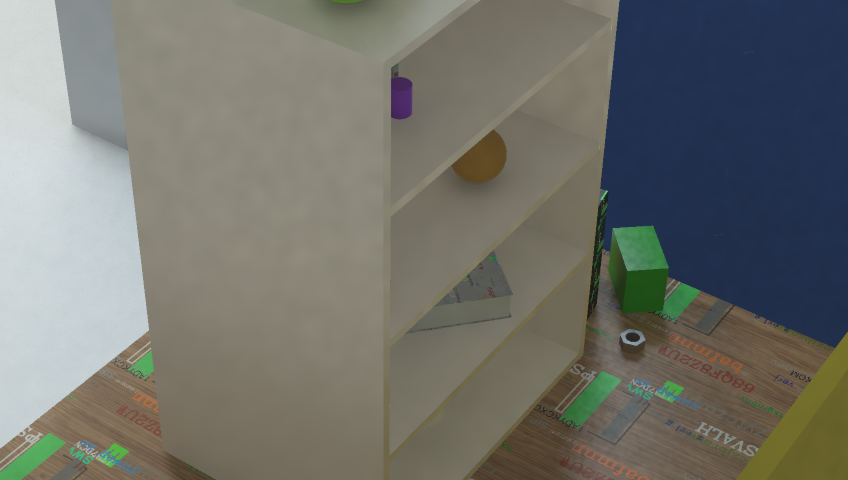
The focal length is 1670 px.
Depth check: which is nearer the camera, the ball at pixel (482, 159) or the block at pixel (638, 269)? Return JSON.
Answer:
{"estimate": "ball"}
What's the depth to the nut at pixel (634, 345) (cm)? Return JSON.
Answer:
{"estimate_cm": 189}
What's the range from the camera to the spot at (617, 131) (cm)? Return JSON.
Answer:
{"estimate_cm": 241}
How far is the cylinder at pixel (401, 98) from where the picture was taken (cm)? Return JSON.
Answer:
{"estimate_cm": 146}
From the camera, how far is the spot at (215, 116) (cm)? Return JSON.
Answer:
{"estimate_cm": 142}
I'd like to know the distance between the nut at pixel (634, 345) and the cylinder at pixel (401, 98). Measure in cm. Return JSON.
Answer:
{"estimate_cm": 56}
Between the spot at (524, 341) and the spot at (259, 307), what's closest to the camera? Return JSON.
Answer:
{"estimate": "spot at (259, 307)"}
